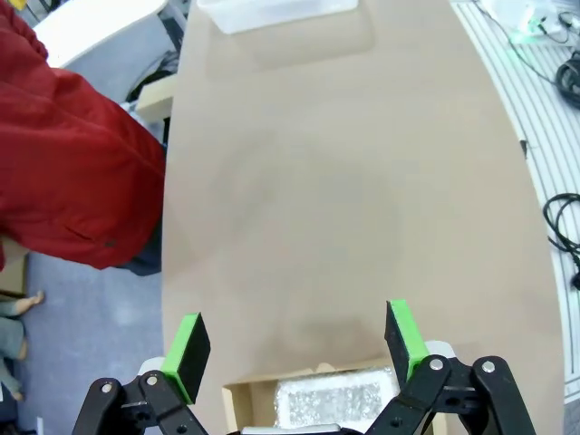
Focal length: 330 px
the wrapped clock at <331, 399> depth (from camera)	328 mm
the spot at pixel <401, 258> depth (from camera)	428 mm
the spot at pixel <406, 206> depth (from camera)	446 mm
